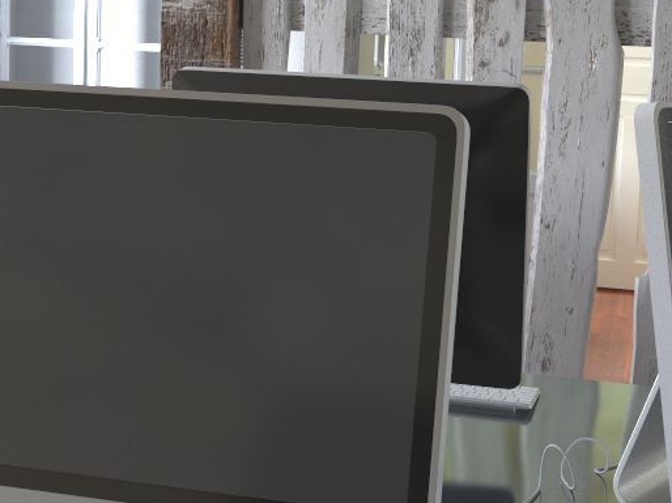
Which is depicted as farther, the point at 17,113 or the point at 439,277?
the point at 17,113

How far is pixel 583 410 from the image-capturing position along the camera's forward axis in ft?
5.62

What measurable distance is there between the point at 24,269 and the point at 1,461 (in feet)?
0.51

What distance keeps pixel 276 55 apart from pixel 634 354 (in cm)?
108

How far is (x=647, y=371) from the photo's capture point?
259 centimetres

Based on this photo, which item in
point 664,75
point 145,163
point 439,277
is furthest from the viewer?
point 664,75

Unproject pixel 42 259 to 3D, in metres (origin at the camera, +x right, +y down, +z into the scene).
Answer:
(-0.24, 0.01, 0.97)

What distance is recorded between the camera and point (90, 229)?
0.96m

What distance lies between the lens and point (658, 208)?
111 centimetres

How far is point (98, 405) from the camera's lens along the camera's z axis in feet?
3.14

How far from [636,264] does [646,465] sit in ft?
15.5

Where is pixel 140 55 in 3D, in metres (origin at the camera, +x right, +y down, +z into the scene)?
(-1.11, -1.12, 6.65)

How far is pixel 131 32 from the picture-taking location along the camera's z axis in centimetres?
665

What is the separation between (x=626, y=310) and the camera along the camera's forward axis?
5.60 metres

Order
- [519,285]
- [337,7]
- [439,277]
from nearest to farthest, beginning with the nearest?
[439,277] → [519,285] → [337,7]

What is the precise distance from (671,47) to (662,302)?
4.87 ft

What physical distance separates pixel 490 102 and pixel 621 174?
4.67 m

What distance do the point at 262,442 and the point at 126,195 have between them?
226mm

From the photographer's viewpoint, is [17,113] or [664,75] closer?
[17,113]

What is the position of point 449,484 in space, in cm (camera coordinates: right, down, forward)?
(14, 28, 143)

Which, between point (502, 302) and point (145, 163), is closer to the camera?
point (145, 163)

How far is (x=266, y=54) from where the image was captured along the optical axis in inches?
107

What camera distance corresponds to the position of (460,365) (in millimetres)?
1572
